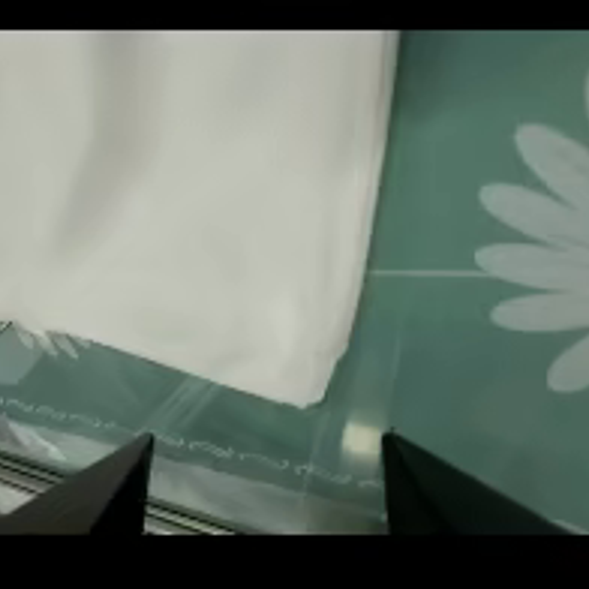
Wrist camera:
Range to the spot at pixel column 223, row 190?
about 9.3 inches
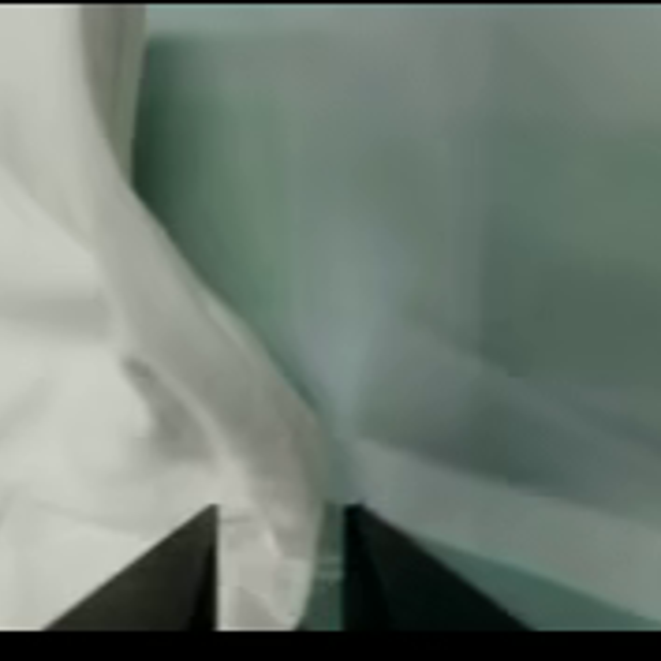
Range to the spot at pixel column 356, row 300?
about 6.2 inches
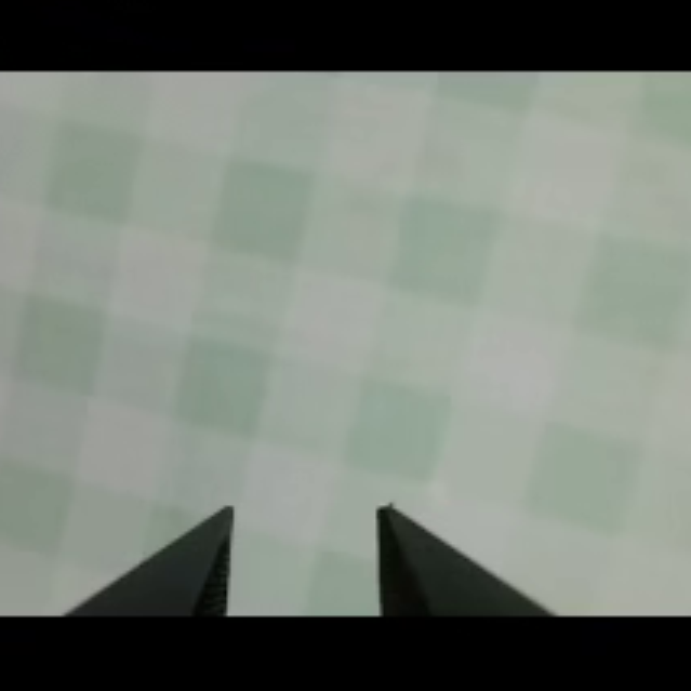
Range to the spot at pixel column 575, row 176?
about 12.3 inches
